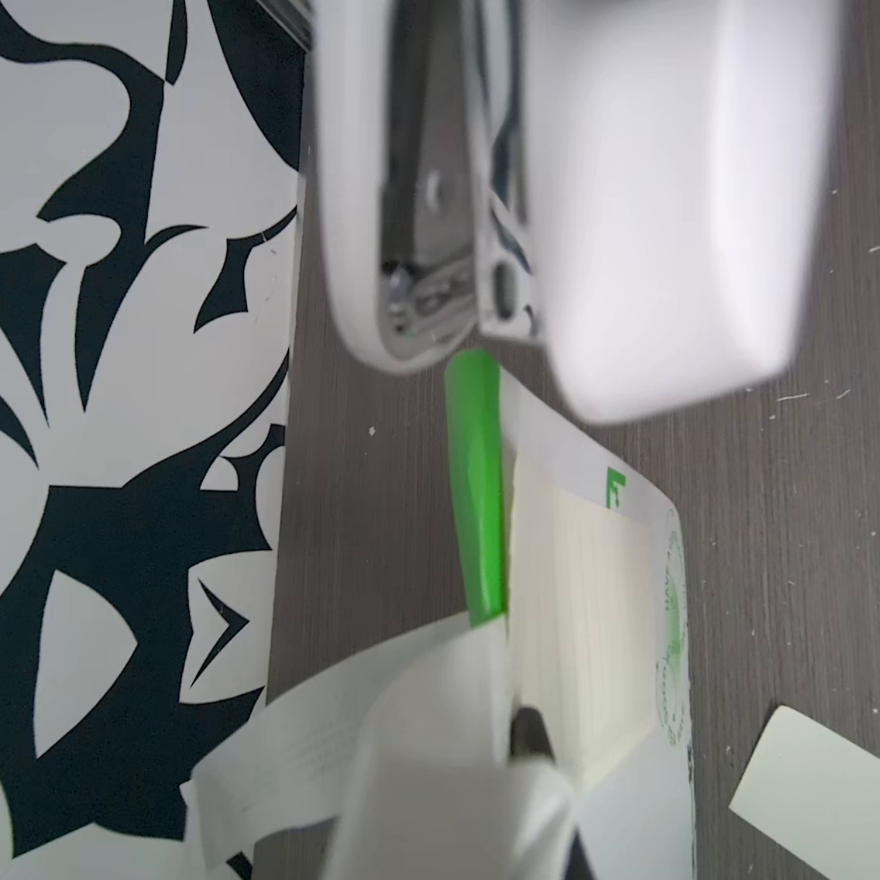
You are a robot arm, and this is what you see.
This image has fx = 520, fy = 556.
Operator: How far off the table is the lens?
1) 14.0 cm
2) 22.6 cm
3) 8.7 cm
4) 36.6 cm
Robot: 4) 36.6 cm
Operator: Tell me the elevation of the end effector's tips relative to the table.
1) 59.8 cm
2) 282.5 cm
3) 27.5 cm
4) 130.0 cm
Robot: 3) 27.5 cm
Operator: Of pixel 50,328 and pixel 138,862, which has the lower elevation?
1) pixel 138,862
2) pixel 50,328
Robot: 1) pixel 138,862
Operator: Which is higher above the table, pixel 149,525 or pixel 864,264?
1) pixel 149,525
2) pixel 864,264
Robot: 1) pixel 149,525
